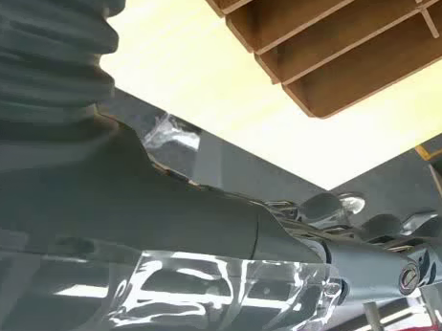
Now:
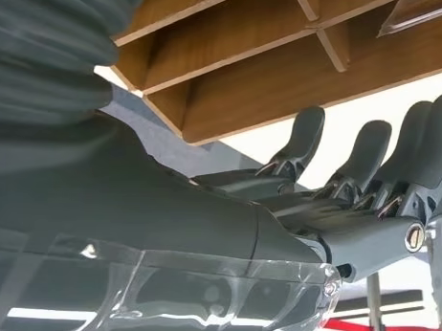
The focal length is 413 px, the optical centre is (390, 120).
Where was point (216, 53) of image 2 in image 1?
[344, 44]
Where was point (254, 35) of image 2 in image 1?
[372, 25]
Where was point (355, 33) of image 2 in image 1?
[434, 14]
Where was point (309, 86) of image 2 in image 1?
[411, 57]
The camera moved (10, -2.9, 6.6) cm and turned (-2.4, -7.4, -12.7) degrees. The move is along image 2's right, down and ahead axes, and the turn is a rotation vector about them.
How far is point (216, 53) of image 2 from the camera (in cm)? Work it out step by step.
Same point in image 1: (344, 44)
Lens distortion: small
Corrected for the turn = (344, 44) rotated by (2.4, 7.4, 12.7) degrees = (417, 24)
Parallax in x = 417 - 216 = 201 px
Pixels from centre = 417 - 390 = 27 px
Depth = (focal length * move right - pixels from centre * move ahead) / parallax = (413 * 10 - 27 * 6.6) / 201 = (4130 - 178.2) / 201 = 3951.8 / 201 = 19.7 cm
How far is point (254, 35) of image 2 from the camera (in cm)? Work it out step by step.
Same point in image 1: (372, 25)
Lens distortion: small
Corrected for the turn = (372, 25) rotated by (2.4, 7.4, 12.7) degrees = (449, 10)
Parallax in x = 449 - 254 = 195 px
Pixels from centre = 449 - 390 = 59 px
Depth = (focal length * move right - pixels from centre * move ahead) / parallax = (413 * 10 - 59 * 6.6) / 195 = (4130 - 389.4) / 195 = 3740.6 / 195 = 19.2 cm
